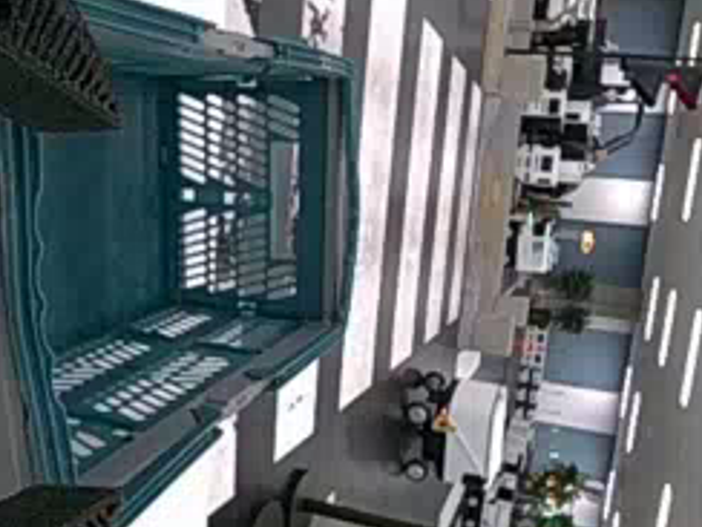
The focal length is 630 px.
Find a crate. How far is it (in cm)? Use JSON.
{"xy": [176, 223], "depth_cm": 49.8}
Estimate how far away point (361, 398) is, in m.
3.67
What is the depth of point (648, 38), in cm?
1178.6
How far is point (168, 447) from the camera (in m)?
0.29
